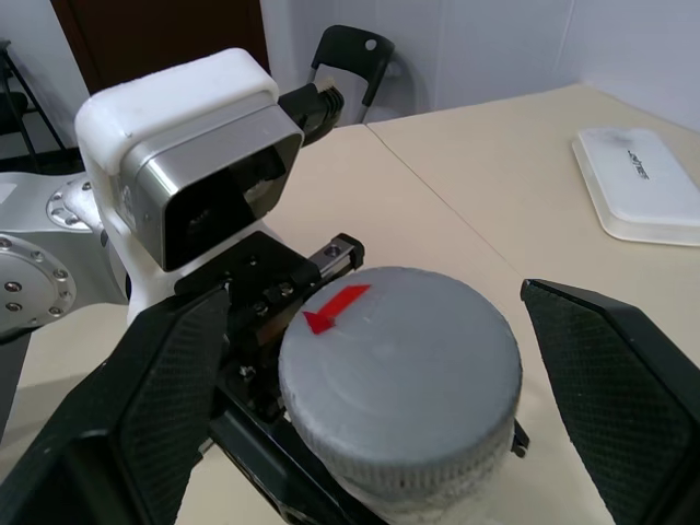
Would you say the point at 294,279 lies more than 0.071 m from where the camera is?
yes
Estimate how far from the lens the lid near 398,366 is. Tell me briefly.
Maybe 0.080 m.
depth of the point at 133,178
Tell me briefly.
Maybe 0.094 m.
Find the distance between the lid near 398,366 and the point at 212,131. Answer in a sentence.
The distance is about 0.065 m.
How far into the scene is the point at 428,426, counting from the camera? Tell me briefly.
Roughly 0.073 m.
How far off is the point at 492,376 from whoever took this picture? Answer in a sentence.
The point at 492,376 sits about 0.082 m away.
